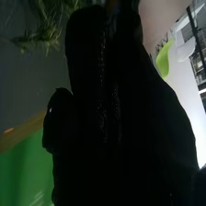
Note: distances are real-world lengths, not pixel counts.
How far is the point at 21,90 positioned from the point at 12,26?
0.098m

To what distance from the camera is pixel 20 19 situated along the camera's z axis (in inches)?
4.11

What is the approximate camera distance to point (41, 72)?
0.575 ft

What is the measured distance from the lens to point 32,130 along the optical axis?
35.5 cm

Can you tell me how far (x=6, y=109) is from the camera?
0.195 meters

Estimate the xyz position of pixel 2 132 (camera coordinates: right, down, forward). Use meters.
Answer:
(-0.248, 0.042, 0.252)

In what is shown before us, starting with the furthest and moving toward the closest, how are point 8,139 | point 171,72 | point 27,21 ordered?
1. point 171,72
2. point 8,139
3. point 27,21

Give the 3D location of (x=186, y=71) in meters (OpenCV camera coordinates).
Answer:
(2.125, -0.452, 2.662)

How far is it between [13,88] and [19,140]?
250mm

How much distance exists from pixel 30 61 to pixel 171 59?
3.201 metres

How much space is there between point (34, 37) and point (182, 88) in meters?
3.395

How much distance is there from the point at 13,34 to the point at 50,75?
0.279 feet

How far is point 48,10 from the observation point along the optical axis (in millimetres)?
112

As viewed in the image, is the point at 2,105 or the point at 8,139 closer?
the point at 2,105

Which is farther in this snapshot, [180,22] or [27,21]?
[180,22]

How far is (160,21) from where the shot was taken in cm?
29.0

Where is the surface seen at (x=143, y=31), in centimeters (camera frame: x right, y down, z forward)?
(10.7, -10.6, 27.7)

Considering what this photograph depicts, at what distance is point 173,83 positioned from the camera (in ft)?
9.009

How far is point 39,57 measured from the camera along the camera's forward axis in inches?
5.88

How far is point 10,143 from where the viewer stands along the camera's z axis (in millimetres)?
334

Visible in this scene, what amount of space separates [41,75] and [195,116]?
12.054 ft

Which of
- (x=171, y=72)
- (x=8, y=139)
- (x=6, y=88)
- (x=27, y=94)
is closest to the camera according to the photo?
(x=6, y=88)

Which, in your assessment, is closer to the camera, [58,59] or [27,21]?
[27,21]
